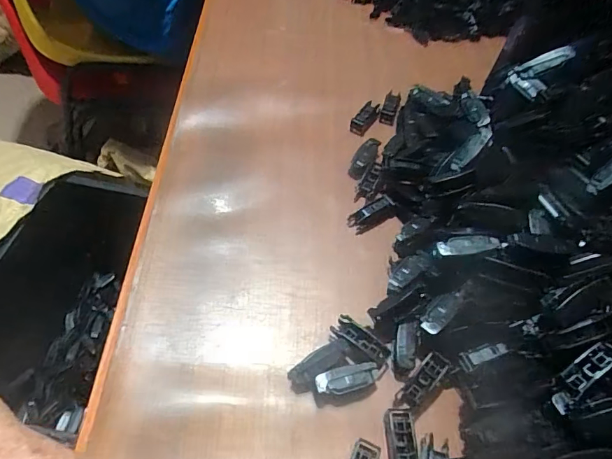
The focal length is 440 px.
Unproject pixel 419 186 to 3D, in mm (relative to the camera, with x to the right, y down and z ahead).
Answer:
(113, -43, 437)

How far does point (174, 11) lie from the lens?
0.832 m

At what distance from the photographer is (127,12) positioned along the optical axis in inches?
30.89

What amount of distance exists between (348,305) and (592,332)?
175 millimetres

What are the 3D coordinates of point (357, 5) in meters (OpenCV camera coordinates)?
(0.085, -0.366, 0.717)

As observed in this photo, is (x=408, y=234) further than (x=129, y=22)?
No

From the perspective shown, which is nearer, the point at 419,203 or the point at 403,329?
the point at 403,329

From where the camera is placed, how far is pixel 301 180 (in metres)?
0.454

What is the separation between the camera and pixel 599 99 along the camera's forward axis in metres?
0.379

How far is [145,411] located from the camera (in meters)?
0.305

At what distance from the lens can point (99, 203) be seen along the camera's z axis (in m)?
0.831

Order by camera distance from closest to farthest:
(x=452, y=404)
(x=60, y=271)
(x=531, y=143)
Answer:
(x=452, y=404)
(x=531, y=143)
(x=60, y=271)

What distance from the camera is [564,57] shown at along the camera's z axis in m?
0.433

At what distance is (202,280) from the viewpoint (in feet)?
1.227

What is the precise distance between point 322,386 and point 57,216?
2.434 ft

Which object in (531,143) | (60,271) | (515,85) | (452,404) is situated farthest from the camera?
(60,271)

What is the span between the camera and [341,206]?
0.442 m

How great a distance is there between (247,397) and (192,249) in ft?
0.455

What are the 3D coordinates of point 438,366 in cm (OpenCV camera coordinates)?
(9.9, 10.2, 32.7)

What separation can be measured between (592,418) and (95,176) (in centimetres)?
85.1

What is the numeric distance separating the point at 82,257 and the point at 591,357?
3.024 ft

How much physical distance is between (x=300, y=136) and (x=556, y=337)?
318mm

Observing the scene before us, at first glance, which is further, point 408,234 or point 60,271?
point 60,271
